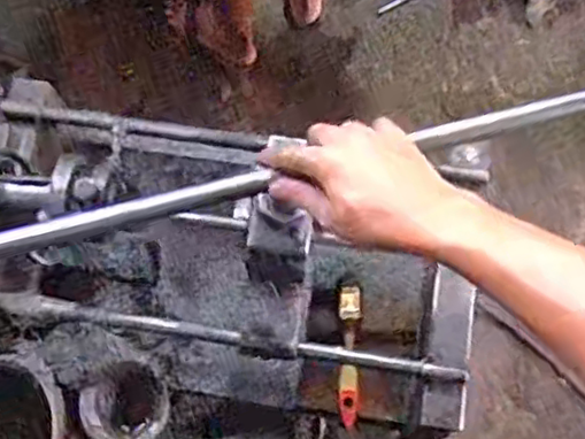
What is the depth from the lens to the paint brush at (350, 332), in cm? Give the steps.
Opposite edges: (350, 284), (349, 430)
True span across the view ≈ 15.2 cm
Span in pixels = √((350 − 349)² + (430 − 284)²) = 146 px
Focal length ≈ 720 px
Depth = focal length × true span ÷ span in pixels = 720 × 15.2 ÷ 146 = 75.0 cm
